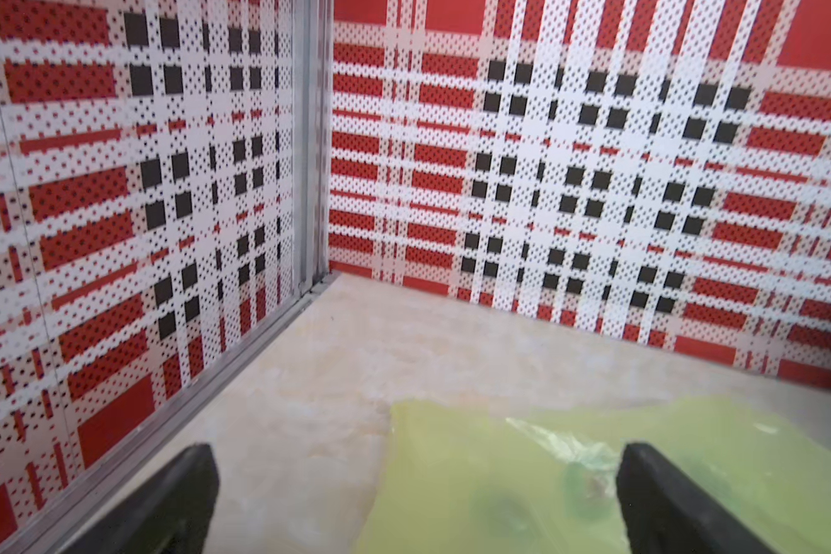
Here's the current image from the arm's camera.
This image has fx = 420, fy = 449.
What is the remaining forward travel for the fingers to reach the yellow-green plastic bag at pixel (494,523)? Looks like 110 mm.
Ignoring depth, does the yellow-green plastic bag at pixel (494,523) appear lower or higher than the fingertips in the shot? In the shot, the yellow-green plastic bag at pixel (494,523) appears lower than the fingertips.
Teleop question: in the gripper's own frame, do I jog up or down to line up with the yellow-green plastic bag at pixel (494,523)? Shift down.
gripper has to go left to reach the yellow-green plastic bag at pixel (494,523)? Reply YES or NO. NO
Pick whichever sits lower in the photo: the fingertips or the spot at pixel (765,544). The spot at pixel (765,544) is lower in the photo.
